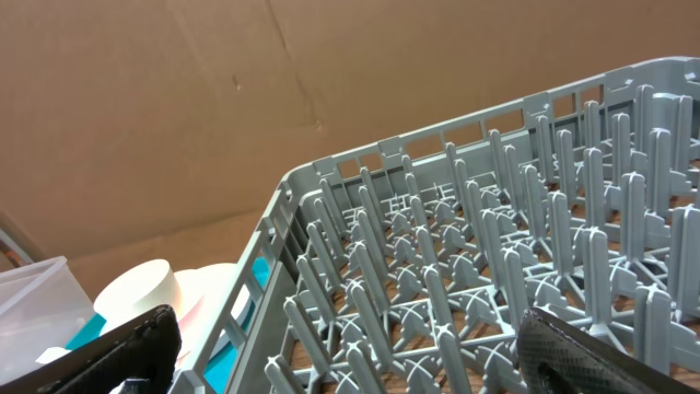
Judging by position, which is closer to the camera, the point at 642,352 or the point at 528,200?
the point at 642,352

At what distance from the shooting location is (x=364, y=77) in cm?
55.0

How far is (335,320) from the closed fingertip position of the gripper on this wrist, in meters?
0.251

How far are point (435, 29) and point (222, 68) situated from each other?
1.103 feet

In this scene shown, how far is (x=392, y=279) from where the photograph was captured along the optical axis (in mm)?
367

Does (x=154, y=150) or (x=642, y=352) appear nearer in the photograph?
(x=642, y=352)

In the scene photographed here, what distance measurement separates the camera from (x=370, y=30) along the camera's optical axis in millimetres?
517

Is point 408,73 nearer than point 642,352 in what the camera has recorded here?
No

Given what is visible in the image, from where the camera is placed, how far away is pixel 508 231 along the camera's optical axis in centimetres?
36.6

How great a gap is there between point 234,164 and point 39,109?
381mm

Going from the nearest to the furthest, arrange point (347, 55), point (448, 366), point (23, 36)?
point (448, 366) → point (347, 55) → point (23, 36)

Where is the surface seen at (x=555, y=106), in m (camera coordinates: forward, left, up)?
(0.446, -0.263, 0.112)

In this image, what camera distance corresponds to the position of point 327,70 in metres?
0.553

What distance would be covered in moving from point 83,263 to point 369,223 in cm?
73.9

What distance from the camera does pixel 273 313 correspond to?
1.089ft

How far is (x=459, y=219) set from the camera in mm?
410

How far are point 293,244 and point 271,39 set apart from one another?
12.64 inches

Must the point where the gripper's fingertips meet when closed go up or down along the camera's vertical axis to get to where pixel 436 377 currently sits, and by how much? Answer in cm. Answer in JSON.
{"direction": "down", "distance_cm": 9.9}

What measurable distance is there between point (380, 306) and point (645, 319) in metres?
0.186

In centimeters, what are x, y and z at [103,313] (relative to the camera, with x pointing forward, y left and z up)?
(33.8, 23.5, -11.4)

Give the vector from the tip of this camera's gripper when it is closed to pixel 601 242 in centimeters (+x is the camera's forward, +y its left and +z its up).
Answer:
(12.3, -15.8, 0.6)

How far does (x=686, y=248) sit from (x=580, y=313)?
0.075 meters

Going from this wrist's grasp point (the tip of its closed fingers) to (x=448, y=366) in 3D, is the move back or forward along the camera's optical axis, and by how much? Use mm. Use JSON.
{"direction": "forward", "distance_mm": 104}

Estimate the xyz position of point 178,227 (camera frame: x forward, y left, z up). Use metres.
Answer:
(0.748, 0.356, -0.067)

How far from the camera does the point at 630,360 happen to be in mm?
65

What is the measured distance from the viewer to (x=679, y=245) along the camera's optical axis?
218 mm

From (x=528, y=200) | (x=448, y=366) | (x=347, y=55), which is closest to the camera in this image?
(x=448, y=366)
